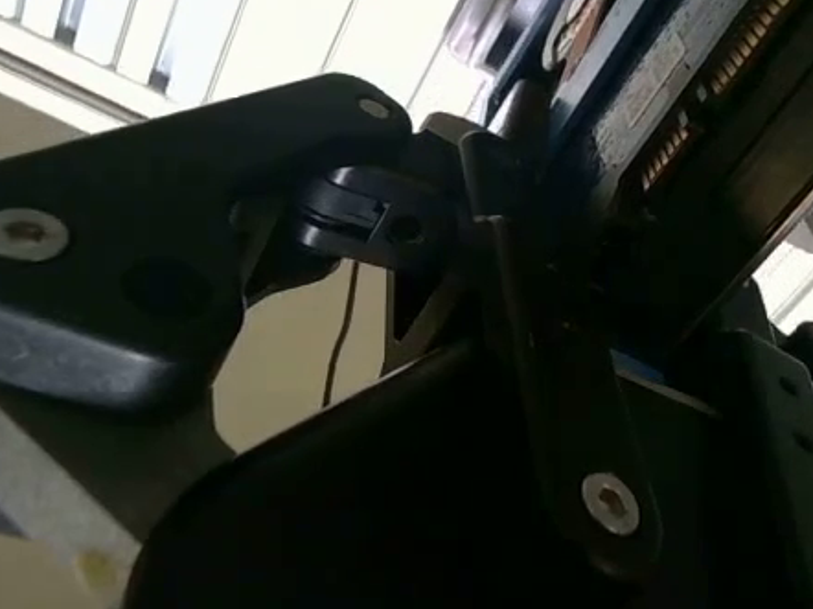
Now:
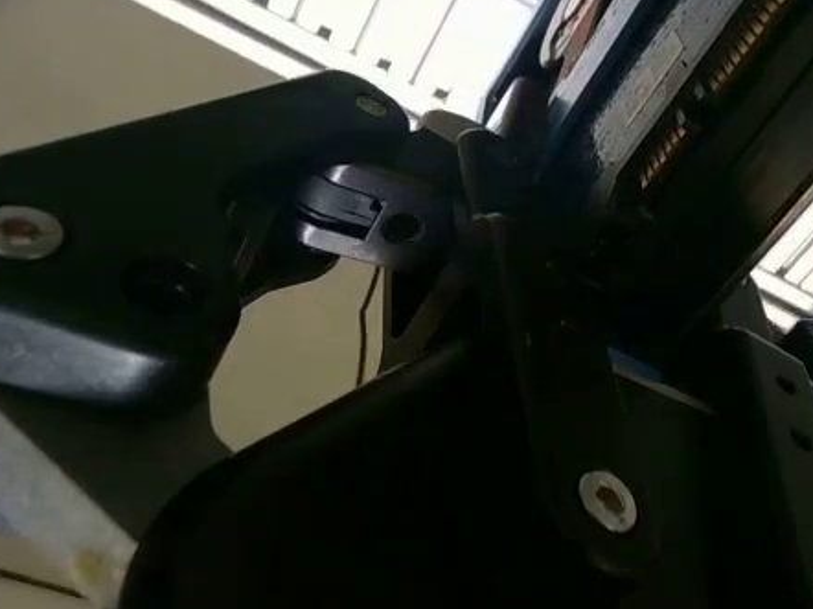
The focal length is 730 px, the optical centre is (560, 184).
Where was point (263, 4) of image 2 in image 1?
[162, 90]
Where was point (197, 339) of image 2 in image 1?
on the gripper
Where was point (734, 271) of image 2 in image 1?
on the gripper
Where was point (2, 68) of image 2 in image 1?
out of view
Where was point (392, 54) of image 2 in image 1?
hidden
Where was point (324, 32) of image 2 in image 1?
hidden
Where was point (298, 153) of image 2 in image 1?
on the gripper
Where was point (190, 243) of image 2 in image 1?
on the gripper
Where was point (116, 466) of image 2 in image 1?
on the gripper
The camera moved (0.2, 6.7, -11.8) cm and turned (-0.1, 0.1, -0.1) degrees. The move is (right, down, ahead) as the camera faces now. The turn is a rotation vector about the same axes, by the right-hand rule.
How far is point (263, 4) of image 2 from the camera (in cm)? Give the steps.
In image 1: (162, 90)
Lens distortion: small
Corrected for the turn = (162, 90) rotated by (0.1, -0.1, 0.1) degrees = (160, 88)
Disparity in x = 160 - 263 = -103 px
Pixels from centre = 160 - 560 = -400 px
Depth = (focal length × move right - pixels from centre × move ahead) / disparity = (730 × 0.2 - (-400) × (-11.8)) / (-103) = (146 - 4720) / (-103) = -4574 / (-103) = 44.4 cm
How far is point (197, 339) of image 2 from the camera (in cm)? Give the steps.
In image 1: it moves with the camera, so can't triangulate
Estimated depth ≈ 6.6 cm
